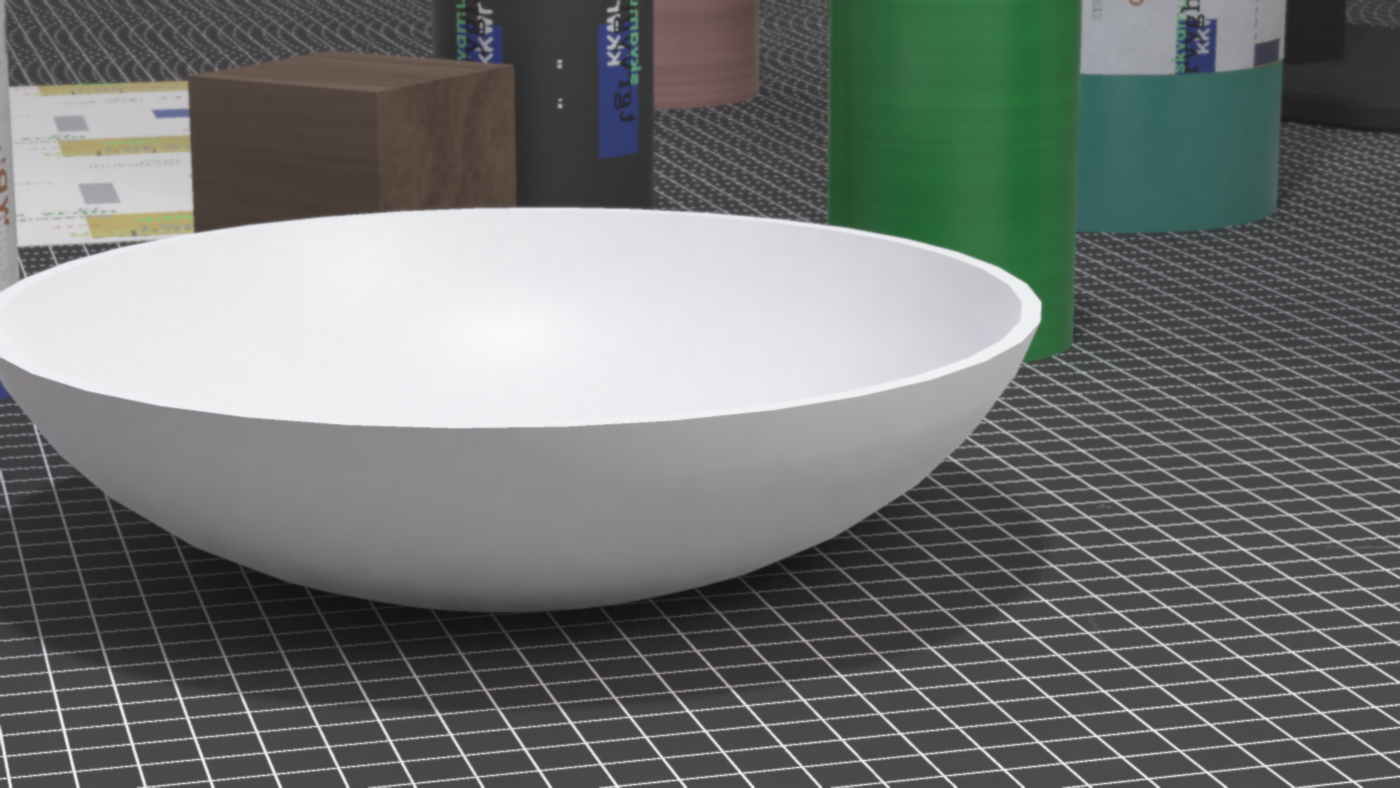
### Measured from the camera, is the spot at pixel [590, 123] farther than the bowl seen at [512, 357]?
yes

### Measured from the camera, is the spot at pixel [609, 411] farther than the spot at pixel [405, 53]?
no

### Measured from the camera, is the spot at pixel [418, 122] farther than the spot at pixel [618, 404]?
yes

